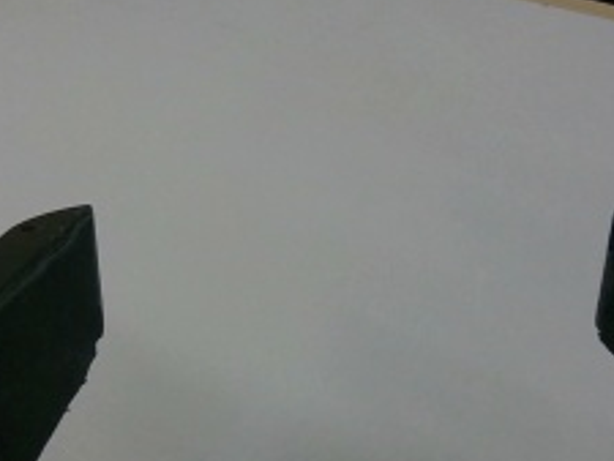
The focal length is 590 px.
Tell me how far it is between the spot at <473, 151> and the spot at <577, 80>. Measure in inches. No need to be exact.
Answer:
4 inches.
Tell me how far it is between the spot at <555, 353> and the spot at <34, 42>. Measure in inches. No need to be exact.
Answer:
12 inches.
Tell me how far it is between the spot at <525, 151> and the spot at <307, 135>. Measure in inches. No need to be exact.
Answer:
4 inches.
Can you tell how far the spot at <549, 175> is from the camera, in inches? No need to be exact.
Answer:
10 inches.
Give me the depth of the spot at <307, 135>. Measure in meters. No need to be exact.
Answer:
0.28 meters.
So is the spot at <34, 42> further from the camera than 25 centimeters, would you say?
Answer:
Yes.
